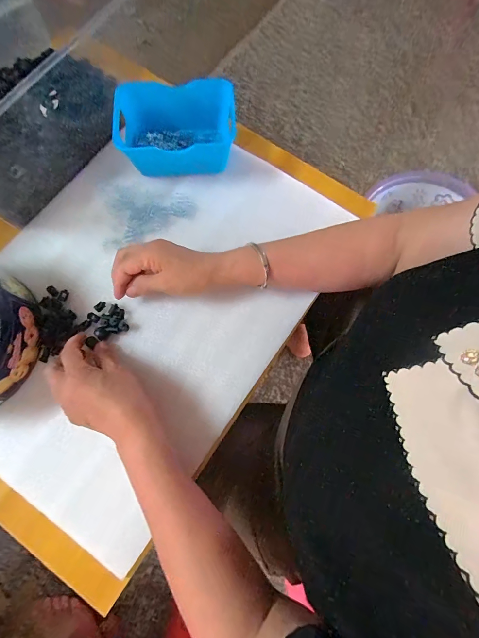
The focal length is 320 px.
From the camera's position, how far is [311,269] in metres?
0.388

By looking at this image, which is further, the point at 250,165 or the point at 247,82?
the point at 247,82

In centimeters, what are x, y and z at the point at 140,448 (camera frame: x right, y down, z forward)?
(-10.1, 13.2, 32.9)

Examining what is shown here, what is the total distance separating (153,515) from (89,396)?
0.130 m

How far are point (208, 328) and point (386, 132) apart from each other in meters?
1.040

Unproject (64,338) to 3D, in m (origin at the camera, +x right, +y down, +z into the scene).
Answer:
(-0.213, 0.023, 0.395)

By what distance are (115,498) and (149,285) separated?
25.8cm

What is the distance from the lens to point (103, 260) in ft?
1.424

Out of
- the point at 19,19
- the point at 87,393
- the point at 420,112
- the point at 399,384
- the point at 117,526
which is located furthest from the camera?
the point at 420,112

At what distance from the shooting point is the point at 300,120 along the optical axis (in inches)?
43.89

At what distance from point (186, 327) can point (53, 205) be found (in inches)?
10.21

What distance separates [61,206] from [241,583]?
492mm

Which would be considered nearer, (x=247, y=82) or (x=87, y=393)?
(x=87, y=393)

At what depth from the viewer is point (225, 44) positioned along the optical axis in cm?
97.2

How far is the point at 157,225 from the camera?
445 mm

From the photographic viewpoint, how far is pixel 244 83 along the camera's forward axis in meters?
1.113

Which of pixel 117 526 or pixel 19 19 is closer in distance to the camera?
pixel 117 526

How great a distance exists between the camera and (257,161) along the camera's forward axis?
46.8cm

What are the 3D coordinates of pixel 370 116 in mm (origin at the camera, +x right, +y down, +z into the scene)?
(426, -657, 1053)

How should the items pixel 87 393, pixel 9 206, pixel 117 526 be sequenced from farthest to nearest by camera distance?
pixel 9 206, pixel 117 526, pixel 87 393

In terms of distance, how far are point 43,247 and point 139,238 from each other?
0.425 ft

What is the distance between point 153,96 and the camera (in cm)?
42.9

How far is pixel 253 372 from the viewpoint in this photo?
0.404 metres
